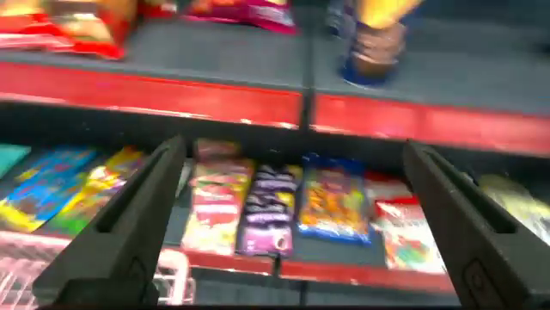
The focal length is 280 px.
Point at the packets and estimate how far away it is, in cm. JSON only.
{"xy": [266, 207], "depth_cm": 68.9}
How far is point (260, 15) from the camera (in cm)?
41.2
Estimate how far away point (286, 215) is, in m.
0.67
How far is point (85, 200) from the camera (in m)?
0.75
